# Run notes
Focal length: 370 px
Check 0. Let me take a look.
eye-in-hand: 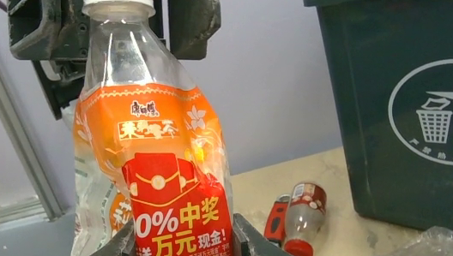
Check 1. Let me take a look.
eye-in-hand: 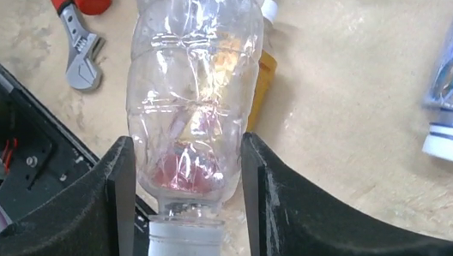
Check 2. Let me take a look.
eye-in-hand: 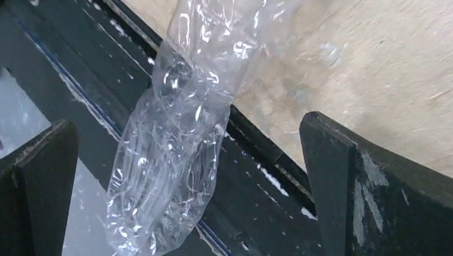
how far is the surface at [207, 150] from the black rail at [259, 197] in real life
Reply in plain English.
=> roughly 1.6 in
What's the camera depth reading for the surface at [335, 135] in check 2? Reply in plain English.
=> The surface at [335, 135] in check 2 sits about 4.6 in away.
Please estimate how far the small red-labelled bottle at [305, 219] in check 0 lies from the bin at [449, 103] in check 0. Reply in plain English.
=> About 7.7 in.
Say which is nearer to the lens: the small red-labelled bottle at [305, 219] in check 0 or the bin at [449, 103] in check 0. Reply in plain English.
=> The closer one is the bin.
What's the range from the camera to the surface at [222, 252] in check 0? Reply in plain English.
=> Close to 4.8 in.
